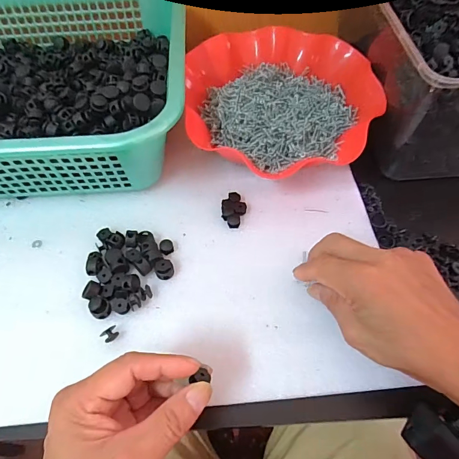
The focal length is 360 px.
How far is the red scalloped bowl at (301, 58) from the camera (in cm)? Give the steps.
Opposite edges: (184, 103), (387, 103)
True size ≈ 23.2 cm
Size in the image = 387 − 184 = 203 px
Depth = focal length × true size / size in the image = 360 × 23.2 / 203 = 41.1 cm
